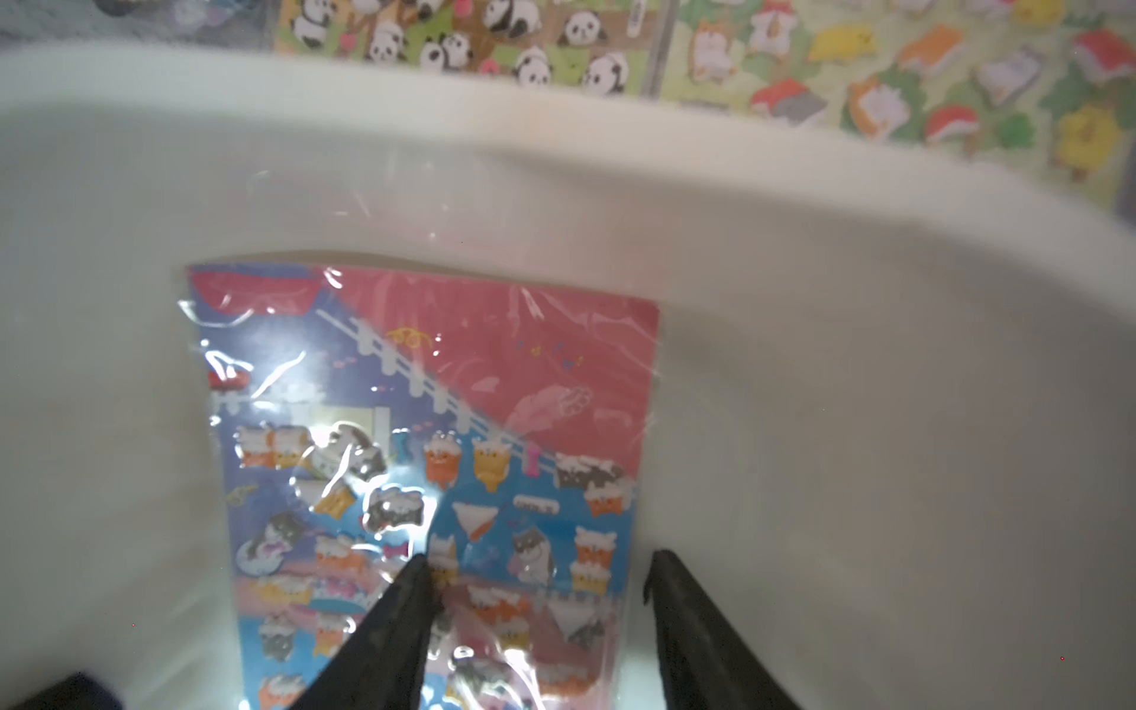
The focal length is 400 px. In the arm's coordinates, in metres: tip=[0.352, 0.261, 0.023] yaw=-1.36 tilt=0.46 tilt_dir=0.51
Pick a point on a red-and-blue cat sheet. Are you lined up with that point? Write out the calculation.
Red-and-blue cat sheet: pixel (430, 400)
Spot straight below the gripper: (550, 565)
Error right in the picture ≈ -0.029 m
Error up in the picture ≈ 0.039 m
Picture right, in the arm's axes = (cos(yaw), sin(yaw)) = (cos(-1.36), sin(-1.36)) = (0.209, -0.978)
Picture up, in the arm's axes = (-sin(yaw), cos(yaw)) = (0.978, 0.209)
Move = error right * picture right + error up * picture up = -0.029 * (0.209, -0.978) + 0.039 * (0.978, 0.209) = (0.032, 0.037) m
Target = tip + move = (0.352, 0.261) + (0.032, 0.037) = (0.384, 0.298) m
Length of the move = sqrt(0.032^2 + 0.037^2) = 0.049 m
Lined up (within 0.02 m)? 0.049 >= 0.02, so no
